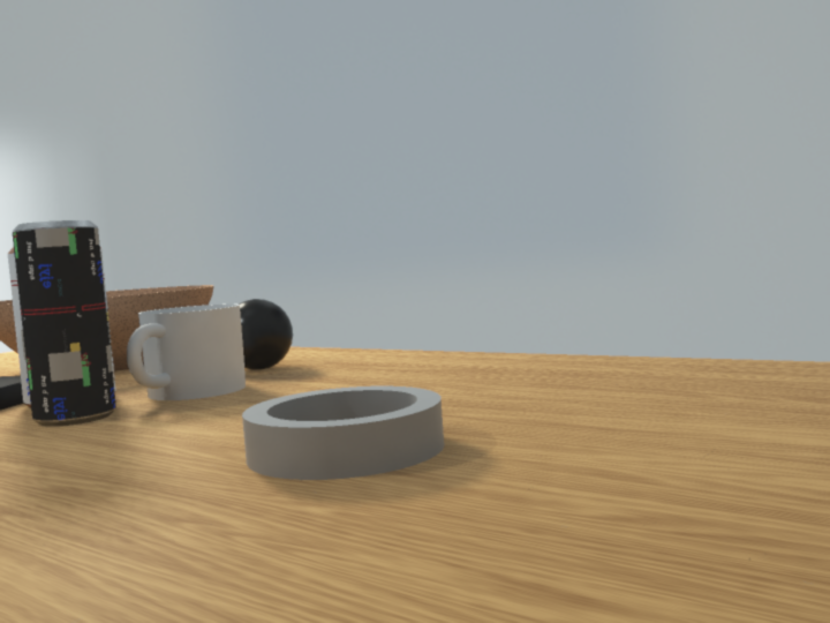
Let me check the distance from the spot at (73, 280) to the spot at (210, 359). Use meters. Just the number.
0.118
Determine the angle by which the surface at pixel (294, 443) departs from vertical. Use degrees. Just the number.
0
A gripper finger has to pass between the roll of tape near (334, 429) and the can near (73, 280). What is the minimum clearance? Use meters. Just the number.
0.167
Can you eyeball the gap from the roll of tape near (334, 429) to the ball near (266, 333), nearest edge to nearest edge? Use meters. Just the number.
0.257
